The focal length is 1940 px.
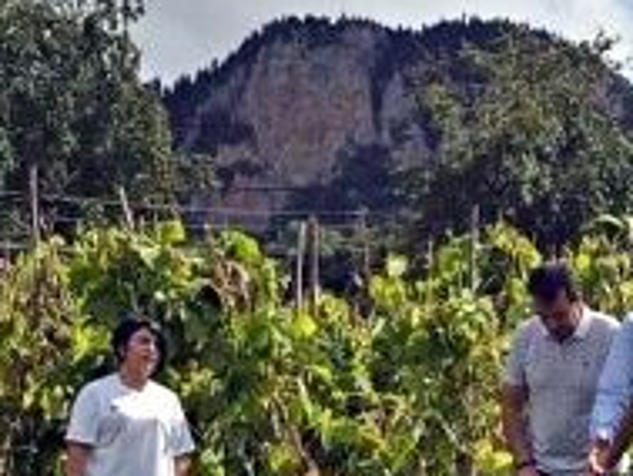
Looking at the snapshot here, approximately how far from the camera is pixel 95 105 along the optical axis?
38.9 m

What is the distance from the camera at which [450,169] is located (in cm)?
3189

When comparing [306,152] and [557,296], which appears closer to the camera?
[557,296]

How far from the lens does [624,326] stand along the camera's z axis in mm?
6036

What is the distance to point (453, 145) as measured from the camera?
32.1 m

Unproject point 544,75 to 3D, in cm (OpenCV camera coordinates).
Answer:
(380, -273, 3240)

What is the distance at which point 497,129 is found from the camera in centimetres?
3135

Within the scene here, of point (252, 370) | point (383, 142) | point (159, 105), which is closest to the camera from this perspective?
point (252, 370)

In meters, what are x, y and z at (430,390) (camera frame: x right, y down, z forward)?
(0.44, 0.59, 7.54)

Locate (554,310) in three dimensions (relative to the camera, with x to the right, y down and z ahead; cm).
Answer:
(78, 24, 640)

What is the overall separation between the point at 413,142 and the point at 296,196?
7093mm

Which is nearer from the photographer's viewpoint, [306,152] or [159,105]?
[159,105]

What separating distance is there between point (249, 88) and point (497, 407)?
69762 mm

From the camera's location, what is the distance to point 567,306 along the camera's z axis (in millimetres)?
6402

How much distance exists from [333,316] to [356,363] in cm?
38

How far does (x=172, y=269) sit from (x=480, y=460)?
4.61 ft

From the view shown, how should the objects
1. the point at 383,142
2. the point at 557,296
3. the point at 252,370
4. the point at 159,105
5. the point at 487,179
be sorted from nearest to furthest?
the point at 557,296, the point at 252,370, the point at 487,179, the point at 159,105, the point at 383,142

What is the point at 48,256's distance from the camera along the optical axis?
8313mm

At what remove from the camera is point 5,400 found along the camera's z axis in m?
8.01

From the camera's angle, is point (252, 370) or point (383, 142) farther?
point (383, 142)

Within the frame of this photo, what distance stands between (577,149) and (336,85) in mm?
44384

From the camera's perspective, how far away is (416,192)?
33468mm

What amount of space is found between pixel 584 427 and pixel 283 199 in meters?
64.4
